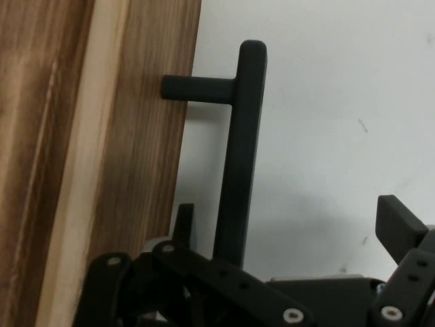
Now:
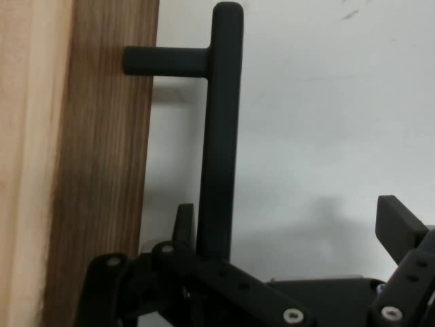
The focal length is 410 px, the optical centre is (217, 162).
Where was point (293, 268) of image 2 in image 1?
out of view
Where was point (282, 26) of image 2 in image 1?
out of view
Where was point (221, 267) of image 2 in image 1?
on the gripper
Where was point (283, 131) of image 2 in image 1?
out of view
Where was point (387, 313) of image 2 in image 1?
on the gripper
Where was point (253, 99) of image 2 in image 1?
out of view
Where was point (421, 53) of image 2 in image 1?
out of view
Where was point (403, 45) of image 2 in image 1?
out of view
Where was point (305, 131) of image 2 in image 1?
out of view
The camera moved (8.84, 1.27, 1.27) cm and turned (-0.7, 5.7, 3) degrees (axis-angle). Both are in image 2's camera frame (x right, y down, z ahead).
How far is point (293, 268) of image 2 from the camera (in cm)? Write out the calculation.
Same point in image 1: out of view, so can't triangulate
Estimated depth ≈ 22.9 cm
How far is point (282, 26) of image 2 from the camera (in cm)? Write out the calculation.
Same point in image 1: out of view, so can't triangulate
Estimated depth ≈ 25.1 cm
